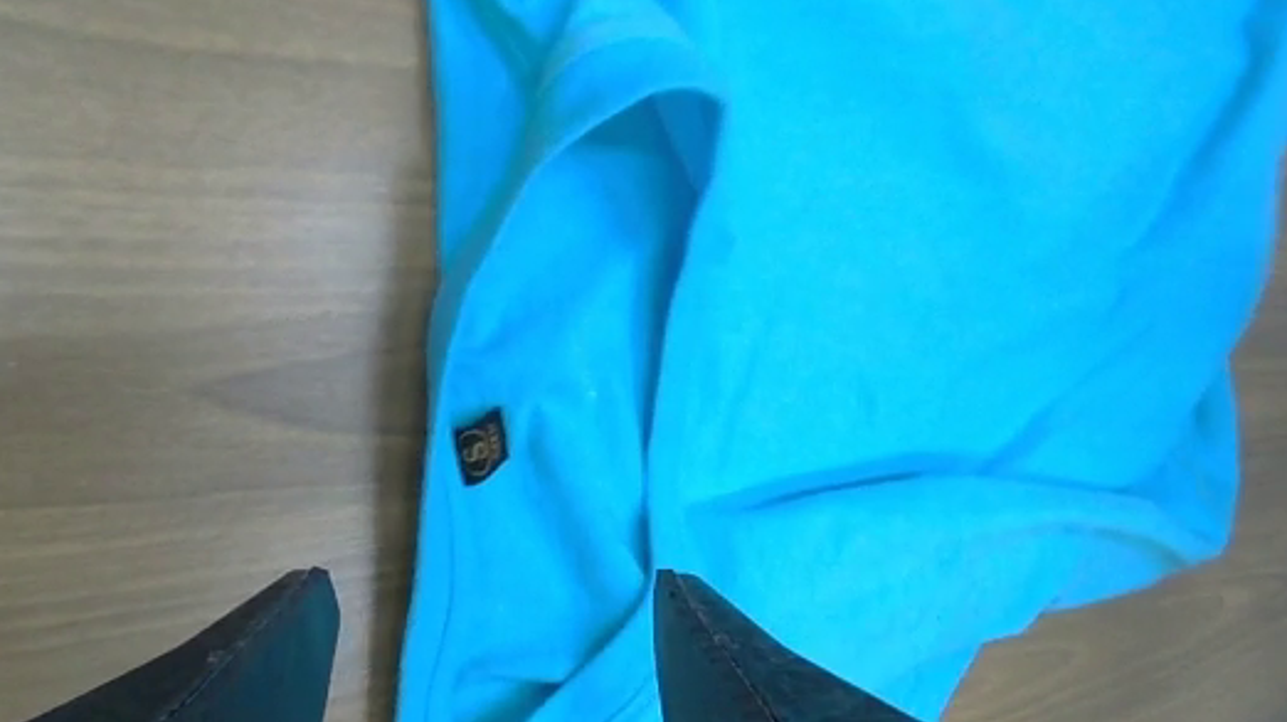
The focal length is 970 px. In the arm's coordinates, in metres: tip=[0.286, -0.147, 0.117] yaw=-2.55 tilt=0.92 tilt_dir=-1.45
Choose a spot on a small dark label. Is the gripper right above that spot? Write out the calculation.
Small dark label: pixel (479, 444)
Where the gripper would land: (282, 510)
Offset right in the image ≈ 0.052 m
Offset up in the image ≈ 0.015 m
Image right, in the arm's axes = (cos(yaw), sin(yaw)) = (cos(-2.55), sin(-2.55)) = (-0.830, -0.558)
Image up, in the arm's axes = (-sin(yaw), cos(yaw)) = (0.558, -0.830)
Move = offset right × image right + offset up × image up = 0.052 × (-0.830, -0.558) + 0.015 × (0.558, -0.830) = (-0.035, -0.041) m
Target = tip + move = (0.286, -0.147) + (-0.035, -0.041) = (0.251, -0.188) m
Distance to move = √((-0.035)² + (-0.041)²) = 0.054 m
Lined up (within 0.02 m)? 0.054 ≥ 0.02, so no
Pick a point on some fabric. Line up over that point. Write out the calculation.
Fabric: pixel (856, 193)
Where the gripper would land: (282, 510)
Offset right in the image ≈ 0.199 m
Offset up in the image ≈ 0.096 m
Image right, in the arm's axes = (cos(yaw), sin(yaw)) = (cos(-2.55), sin(-2.55)) = (-0.830, -0.558)
Image up, in the arm's axes = (-sin(yaw), cos(yaw)) = (0.558, -0.830)
Move = offset right × image right + offset up × image up = 0.199 × (-0.830, -0.558) + 0.096 × (0.558, -0.830) = (-0.112, -0.191) m
Target = tip + move = (0.286, -0.147) + (-0.112, -0.191) = (0.174, -0.338) m
Distance to move = √((-0.112)² + (-0.191)²) = 0.221 m
Lined up before the move (within 0.02 m)? 0.221 ≥ 0.02, so no
